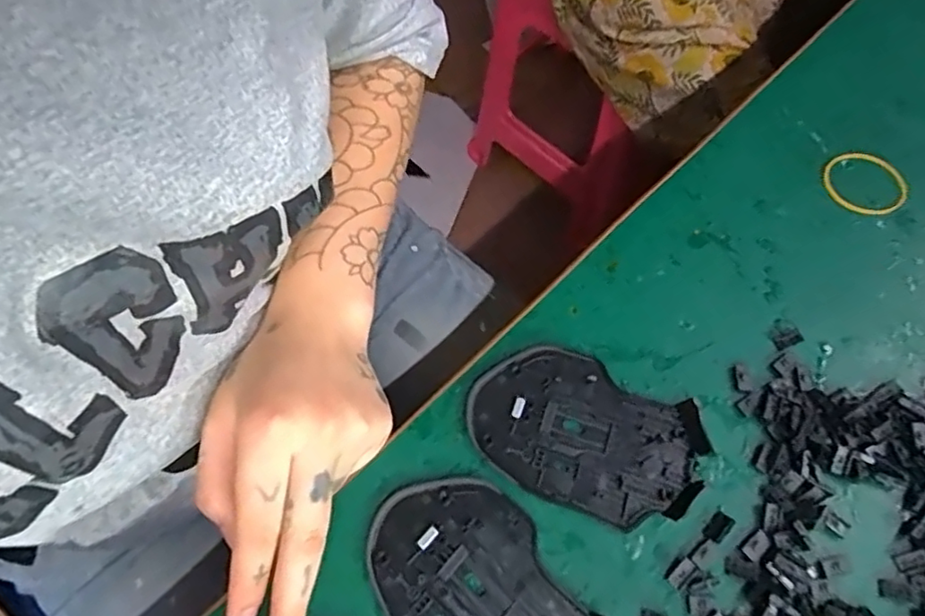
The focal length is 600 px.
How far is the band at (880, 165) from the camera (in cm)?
36.9
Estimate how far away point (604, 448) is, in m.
0.29
